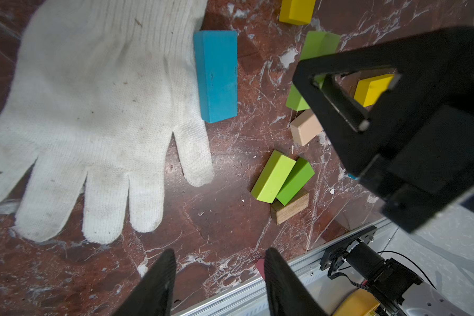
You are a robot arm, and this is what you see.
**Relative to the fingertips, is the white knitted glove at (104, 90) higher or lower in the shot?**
Higher.

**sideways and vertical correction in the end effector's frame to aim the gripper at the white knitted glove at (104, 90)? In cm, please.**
7.6 cm left; 7.2 cm up.

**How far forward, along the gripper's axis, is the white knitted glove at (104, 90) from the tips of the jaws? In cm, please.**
6.0 cm.

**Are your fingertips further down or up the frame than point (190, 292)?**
Up.

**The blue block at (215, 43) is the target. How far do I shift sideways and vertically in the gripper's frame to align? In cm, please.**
0.3 cm left; 9.9 cm up.

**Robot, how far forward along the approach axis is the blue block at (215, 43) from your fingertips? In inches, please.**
3.2 in.

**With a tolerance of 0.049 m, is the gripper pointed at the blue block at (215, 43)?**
No.

